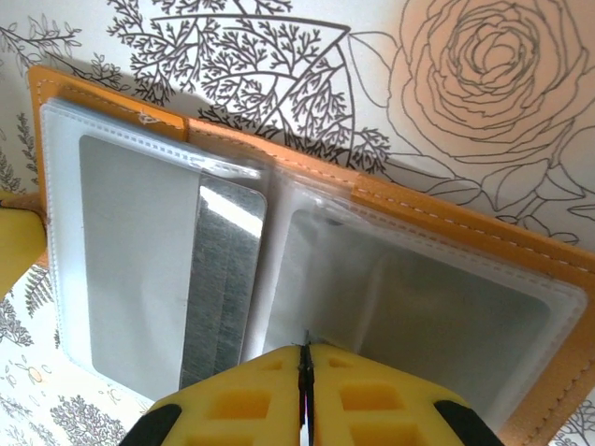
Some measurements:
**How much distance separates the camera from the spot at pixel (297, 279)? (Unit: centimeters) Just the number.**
8.9

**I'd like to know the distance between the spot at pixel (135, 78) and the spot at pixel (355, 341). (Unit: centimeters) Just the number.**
8.9

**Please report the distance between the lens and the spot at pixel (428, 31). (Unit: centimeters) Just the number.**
6.7

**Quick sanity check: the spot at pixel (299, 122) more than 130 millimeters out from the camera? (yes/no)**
no

